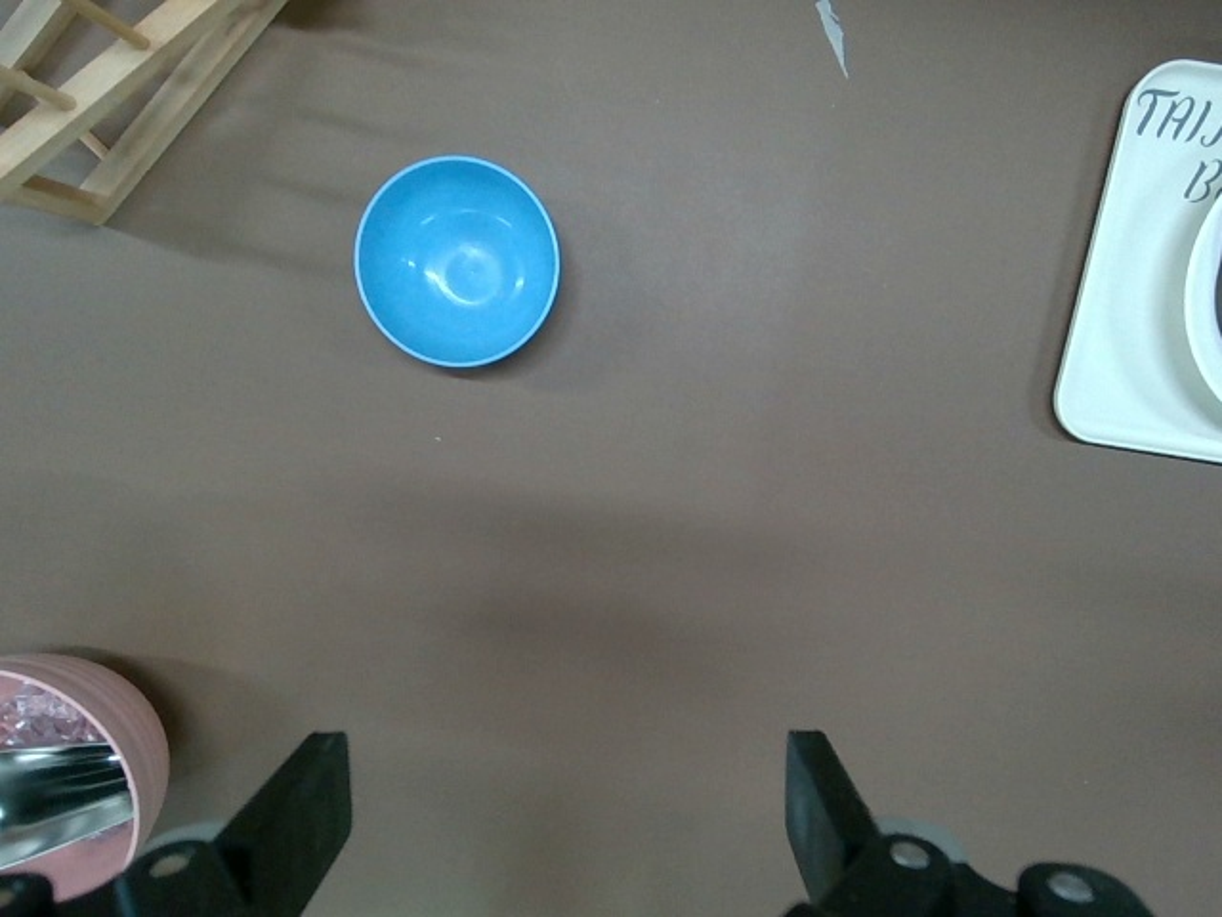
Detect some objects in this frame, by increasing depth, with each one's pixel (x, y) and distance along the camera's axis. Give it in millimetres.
- wooden dish rack: [186, 48], 465 mm
- blue bowl: [457, 258], 516 mm
- pink cup: [121, 713], 516 mm
- white rectangular tray: [1129, 379], 535 mm
- metal scoop: [50, 797], 540 mm

